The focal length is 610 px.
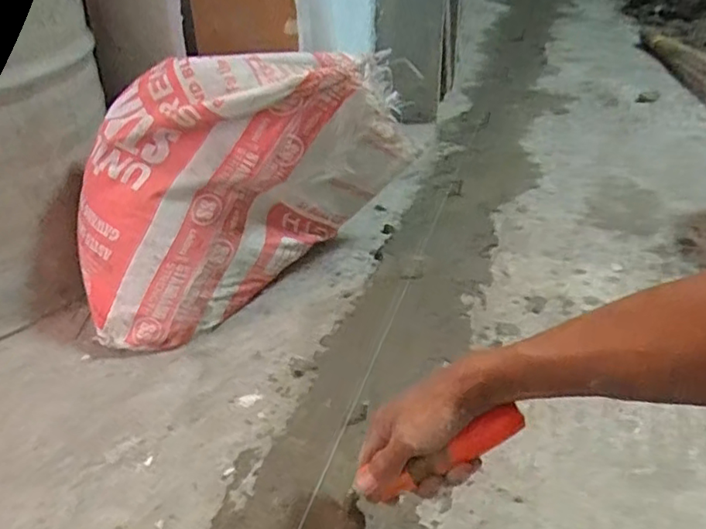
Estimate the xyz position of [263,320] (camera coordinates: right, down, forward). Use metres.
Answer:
(-0.120, 0.075, 0.813)

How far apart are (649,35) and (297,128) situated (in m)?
1.578

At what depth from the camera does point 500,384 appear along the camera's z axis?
42.2 centimetres

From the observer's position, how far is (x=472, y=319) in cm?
81.5

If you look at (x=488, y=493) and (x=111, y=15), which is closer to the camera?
(x=488, y=493)

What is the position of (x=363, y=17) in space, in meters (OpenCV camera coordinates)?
(0.021, -0.489, 1.199)

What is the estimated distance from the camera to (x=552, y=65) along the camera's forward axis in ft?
5.509

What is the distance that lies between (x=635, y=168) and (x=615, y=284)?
1.271ft

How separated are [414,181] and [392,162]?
1.013 feet

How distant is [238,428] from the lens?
66.6 cm

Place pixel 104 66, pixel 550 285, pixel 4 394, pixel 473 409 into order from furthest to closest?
pixel 104 66 > pixel 550 285 > pixel 4 394 > pixel 473 409

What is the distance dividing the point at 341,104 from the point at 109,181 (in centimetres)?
28.8

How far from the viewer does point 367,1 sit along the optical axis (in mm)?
1177

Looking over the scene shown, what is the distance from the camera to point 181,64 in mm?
712

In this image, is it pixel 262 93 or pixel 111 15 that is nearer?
pixel 262 93

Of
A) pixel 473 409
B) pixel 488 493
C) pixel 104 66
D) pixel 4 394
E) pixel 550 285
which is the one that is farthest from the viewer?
pixel 104 66

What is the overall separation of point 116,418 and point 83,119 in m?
0.403

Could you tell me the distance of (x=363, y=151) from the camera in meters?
0.789

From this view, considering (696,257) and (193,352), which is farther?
(696,257)

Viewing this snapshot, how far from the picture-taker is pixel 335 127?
2.372 ft

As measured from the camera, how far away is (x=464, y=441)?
459mm

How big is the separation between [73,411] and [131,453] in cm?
10.3

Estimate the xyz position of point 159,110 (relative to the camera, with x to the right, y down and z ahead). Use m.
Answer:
(-0.228, -0.181, 0.713)
